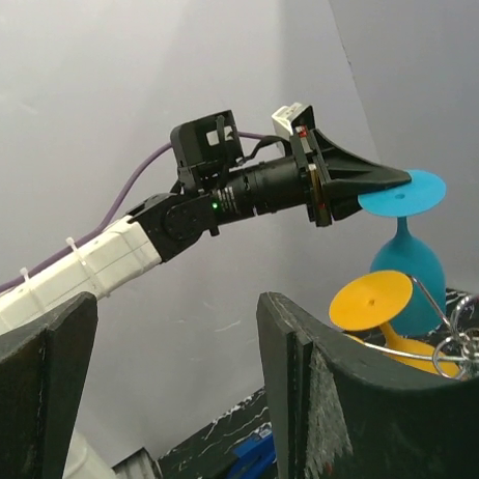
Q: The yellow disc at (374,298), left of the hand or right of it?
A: right
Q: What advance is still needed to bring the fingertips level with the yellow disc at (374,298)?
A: 11.1 centimeters
